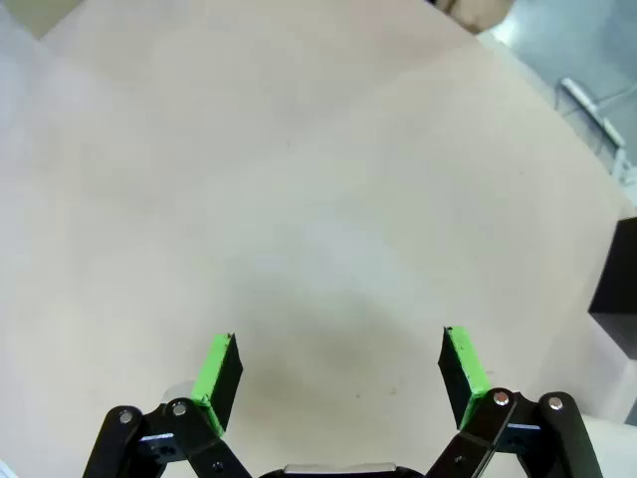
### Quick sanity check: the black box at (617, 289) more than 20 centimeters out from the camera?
Yep

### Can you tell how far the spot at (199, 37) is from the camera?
The distance from the camera to the spot at (199, 37) comes out to 26 centimeters.

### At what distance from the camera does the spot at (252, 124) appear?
The spot at (252, 124) is at a depth of 26 centimeters.

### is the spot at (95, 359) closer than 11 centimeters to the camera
Nope

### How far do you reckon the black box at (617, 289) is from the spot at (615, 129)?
The distance separating the black box at (617, 289) and the spot at (615, 129) is roughly 188 centimeters.

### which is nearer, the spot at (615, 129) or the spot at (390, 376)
Comparing how far the spot at (615, 129) and the spot at (390, 376) are from the camera, the nearer is the spot at (390, 376).

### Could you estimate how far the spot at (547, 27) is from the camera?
By my estimate, the spot at (547, 27) is 141 centimeters from the camera.

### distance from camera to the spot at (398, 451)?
Looking through the camera, the spot at (398, 451) is about 25 centimeters away.

